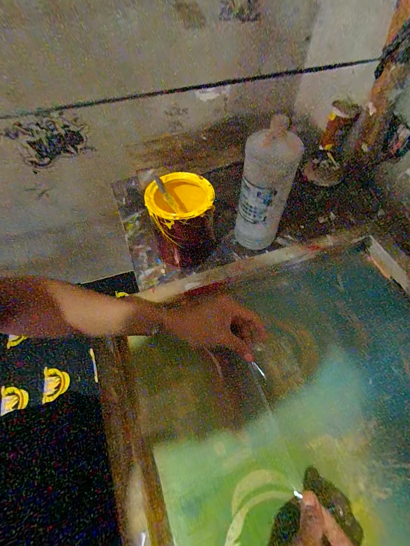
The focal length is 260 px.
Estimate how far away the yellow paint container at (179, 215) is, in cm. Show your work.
Edge pixels: (180, 172), (180, 269)
Actual size ≈ 17.9 cm
Size in the image = 269 - 172 = 97 px
Distance from the camera = focal length * actual size / size in the image = 260 * 17.9 / 97 = 48.0 cm
